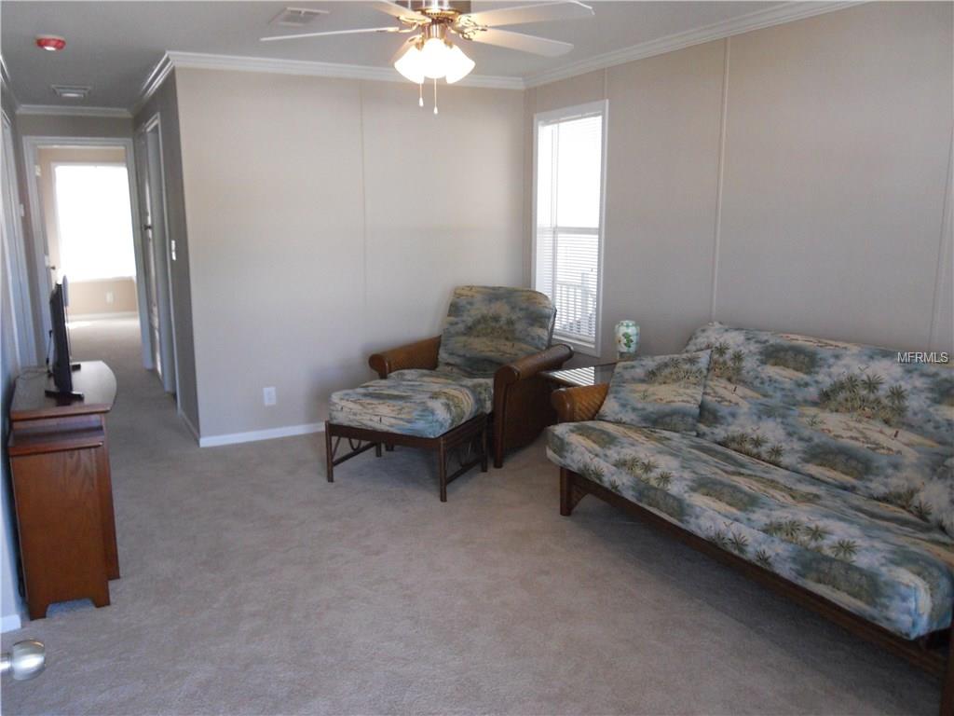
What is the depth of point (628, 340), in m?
4.467
